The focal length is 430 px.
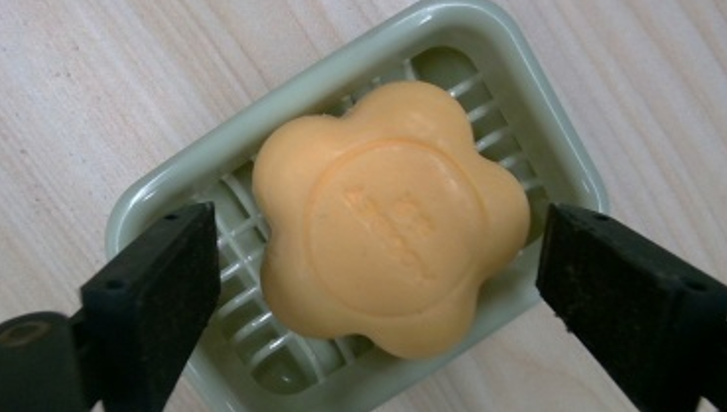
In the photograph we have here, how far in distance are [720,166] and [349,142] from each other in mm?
155

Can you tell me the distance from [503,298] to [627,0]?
0.364 ft

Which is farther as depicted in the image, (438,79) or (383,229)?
(438,79)

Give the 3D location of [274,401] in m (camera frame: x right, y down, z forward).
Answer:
(-0.026, 0.057, 0.125)

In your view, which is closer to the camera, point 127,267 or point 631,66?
point 127,267

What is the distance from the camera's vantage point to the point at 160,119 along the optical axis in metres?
0.133

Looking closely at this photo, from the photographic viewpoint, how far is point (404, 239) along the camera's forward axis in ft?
0.248

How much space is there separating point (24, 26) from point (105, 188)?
0.054m

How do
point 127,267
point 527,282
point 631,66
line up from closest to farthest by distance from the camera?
1. point 127,267
2. point 527,282
3. point 631,66

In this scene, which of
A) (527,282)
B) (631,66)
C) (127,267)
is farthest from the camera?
(631,66)

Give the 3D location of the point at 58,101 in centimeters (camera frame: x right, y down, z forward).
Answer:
(-9.6, -3.3, 12.8)

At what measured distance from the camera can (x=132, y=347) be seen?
0.062 meters

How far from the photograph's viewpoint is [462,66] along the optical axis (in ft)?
0.406

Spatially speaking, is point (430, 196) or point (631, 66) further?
point (631, 66)

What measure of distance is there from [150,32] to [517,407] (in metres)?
0.180

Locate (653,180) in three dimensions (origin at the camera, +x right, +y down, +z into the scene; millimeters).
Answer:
(103, -9, 157)

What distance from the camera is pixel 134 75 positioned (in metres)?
0.130

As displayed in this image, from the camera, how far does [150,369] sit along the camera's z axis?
64 mm

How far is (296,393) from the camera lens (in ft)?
0.425

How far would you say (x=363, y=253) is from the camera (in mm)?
76

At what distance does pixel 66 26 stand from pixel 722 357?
17.4cm

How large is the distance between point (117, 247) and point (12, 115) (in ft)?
0.219

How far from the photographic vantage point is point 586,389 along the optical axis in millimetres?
162
